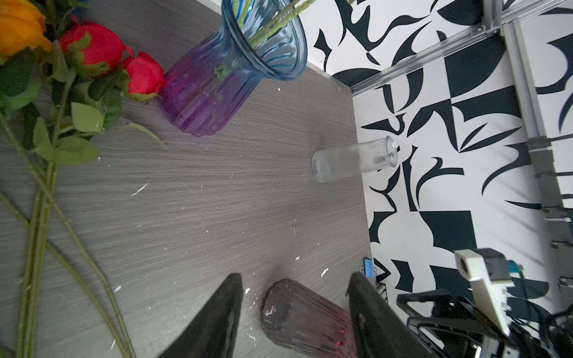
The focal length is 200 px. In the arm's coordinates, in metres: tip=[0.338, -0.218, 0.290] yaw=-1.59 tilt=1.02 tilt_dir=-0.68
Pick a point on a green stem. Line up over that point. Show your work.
Green stem: at (78, 280)
Going straight down, the gripper lands at: (154, 249)
Gap right in the image ≈ -0.069 m
Gap up in the image ≈ -0.025 m
Image right, in the arm's axes = (cos(yaw), sin(yaw)) = (cos(-1.59), sin(-1.59)) = (-0.019, -1.000)
Image up, in the arm's axes = (-sin(yaw), cos(yaw)) = (1.000, -0.019)
Move = gap right · image right + gap up · image up = -0.069 · (-0.019, -1.000) + (-0.025) · (1.000, -0.019) = (-0.024, 0.069) m
New position = tip + move = (0.338, -0.218) + (-0.024, 0.069) = (0.314, -0.149) m
Distance to move = √((-0.024)² + 0.069²) = 0.073 m
Lined up before the move (within 0.02 m)? 0.073 ≥ 0.02, so no
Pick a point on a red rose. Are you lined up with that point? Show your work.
Red rose: at (90, 44)
Going straight down, the gripper lands at: (154, 249)
Gap right in the image ≈ -0.106 m
Gap up in the image ≈ 0.208 m
Image right, in the arm's axes = (cos(yaw), sin(yaw)) = (cos(-1.59), sin(-1.59)) = (-0.019, -1.000)
Image up, in the arm's axes = (-sin(yaw), cos(yaw)) = (1.000, -0.019)
Move = gap right · image right + gap up · image up = -0.106 · (-0.019, -1.000) + 0.208 · (1.000, -0.019) = (0.210, 0.102) m
New position = tip + move = (0.338, -0.218) + (0.210, 0.102) = (0.548, -0.116) m
Distance to move = √(0.210² + 0.102²) = 0.233 m
Lined up (within 0.02 m)? 0.233 ≥ 0.02, so no
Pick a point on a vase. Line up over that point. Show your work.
Vase: at (212, 80)
Going straight down, the gripper lands at: (154, 249)
Gap right in the image ≈ 0.000 m
Gap up in the image ≈ 0.184 m
Image right, in the arm's axes = (cos(yaw), sin(yaw)) = (cos(-1.59), sin(-1.59)) = (-0.019, -1.000)
Image up, in the arm's axes = (-sin(yaw), cos(yaw)) = (1.000, -0.019)
Move = gap right · image right + gap up · image up = 0.000 · (-0.019, -1.000) + 0.184 · (1.000, -0.019) = (0.184, -0.003) m
New position = tip + move = (0.338, -0.218) + (0.184, -0.003) = (0.522, -0.221) m
Distance to move = √(0.184² + (-0.003)²) = 0.184 m
Lined up before the move (within 0.02 m)? 0.184 ≥ 0.02, so no
